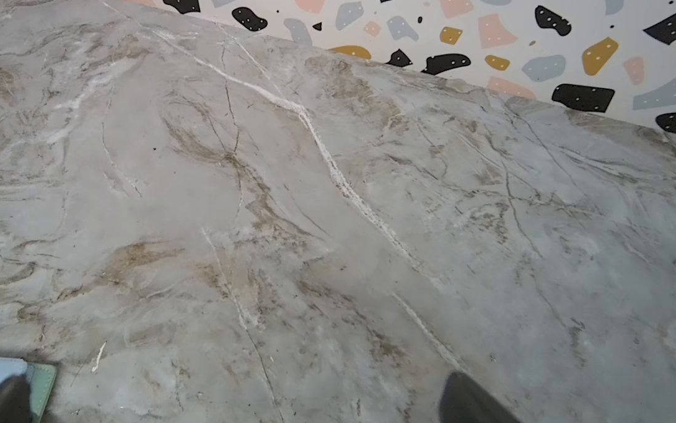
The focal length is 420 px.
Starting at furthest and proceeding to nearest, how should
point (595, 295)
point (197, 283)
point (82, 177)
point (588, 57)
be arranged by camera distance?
point (588, 57)
point (595, 295)
point (82, 177)
point (197, 283)

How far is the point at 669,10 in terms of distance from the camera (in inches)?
18.15

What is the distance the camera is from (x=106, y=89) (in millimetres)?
396

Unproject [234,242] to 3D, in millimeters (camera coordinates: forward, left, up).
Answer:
(340, 87, -23)

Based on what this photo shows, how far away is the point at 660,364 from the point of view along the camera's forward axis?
37.5 cm

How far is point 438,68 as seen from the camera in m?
0.538

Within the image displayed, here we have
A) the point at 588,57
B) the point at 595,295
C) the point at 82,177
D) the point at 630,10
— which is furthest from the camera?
the point at 588,57

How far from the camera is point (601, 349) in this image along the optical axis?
0.370 metres

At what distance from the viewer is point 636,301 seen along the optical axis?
402 mm

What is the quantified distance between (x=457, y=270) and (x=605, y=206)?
17.1cm

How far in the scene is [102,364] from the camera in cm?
26.7

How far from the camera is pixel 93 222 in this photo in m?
0.316

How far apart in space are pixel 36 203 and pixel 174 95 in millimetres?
173

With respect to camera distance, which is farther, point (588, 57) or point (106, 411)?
point (588, 57)

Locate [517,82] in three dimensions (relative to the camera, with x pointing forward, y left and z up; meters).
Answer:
(0.537, -0.200, 0.144)

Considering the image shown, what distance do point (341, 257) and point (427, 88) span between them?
24.2 centimetres

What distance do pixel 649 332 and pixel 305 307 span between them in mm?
257

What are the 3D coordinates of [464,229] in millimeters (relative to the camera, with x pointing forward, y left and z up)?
(403, -102, -11)

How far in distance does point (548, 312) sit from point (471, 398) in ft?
1.013

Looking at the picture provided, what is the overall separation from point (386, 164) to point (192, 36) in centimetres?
27.6

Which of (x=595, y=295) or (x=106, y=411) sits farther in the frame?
(x=595, y=295)

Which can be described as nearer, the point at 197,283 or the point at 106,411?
the point at 106,411

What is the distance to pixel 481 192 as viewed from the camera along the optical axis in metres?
0.430
